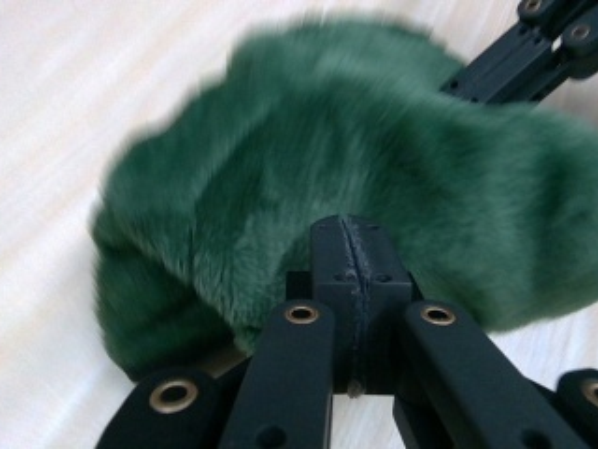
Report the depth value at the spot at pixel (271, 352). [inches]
It's about 2.5 inches away.
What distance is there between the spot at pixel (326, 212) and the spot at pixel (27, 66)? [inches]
Looks like 7.9 inches.
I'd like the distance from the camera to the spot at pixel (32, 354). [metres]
The spot at pixel (32, 354) sits about 0.140 metres away.
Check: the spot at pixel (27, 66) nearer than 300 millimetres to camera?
yes
